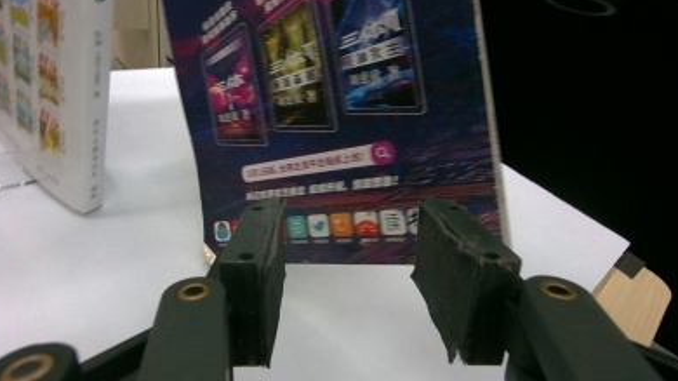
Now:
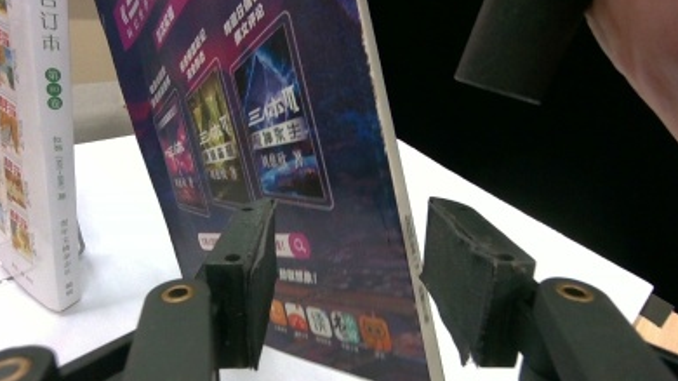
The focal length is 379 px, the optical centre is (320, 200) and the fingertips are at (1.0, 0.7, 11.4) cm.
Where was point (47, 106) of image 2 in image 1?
out of view
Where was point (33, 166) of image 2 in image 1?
[72, 60]
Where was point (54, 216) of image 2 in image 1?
[87, 115]
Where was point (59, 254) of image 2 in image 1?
[89, 155]
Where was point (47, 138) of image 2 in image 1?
[89, 31]
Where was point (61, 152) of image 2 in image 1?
[100, 48]
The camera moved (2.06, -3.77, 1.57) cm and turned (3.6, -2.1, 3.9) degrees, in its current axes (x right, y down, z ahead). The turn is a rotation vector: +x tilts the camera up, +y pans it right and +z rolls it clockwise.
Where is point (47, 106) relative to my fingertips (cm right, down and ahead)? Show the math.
Match in image 1: out of view, so can't triangulate
Depth ≈ 19.0 cm
Right of the camera ≈ -13.9 cm
Down from the camera ≈ -4.8 cm
Offset = (right, down, depth) − fingertips = (-13.9, -4.8, 19.0) − (1.0, 0.7, 11.4) = (-14.9, -5.5, 7.6) cm
Would the fingertips close on that exact spot? no
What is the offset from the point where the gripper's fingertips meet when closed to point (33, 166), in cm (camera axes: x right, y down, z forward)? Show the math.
Match in image 1: (72, 60)
Lens distortion: small
Corrected for the turn = (72, 60) rotated by (-3.6, 2.1, -3.9) degrees = (88, 105)
Disparity in y = 105 − 166 = -61 px
Pixels from centre = 105 − 200 = -95 px
Depth = (focal length × move down − pixels from centre × move ahead) ÷ disparity = (379 × (-3.77) − (-95) × 1.57) ÷ (-61) = (-1428.83 − (-149.15)) ÷ (-61) = -1279.68 ÷ (-61) = 21.0 cm
Right of the camera ≈ -16.1 cm
Down from the camera ≈ -1.9 cm
Offset = (right, down, depth) − fingertips = (-16.1, -1.9, 21.0) − (1.0, 0.7, 11.4) = (-17.1, -2.6, 9.6) cm
Would the fingertips close on that exact spot? no
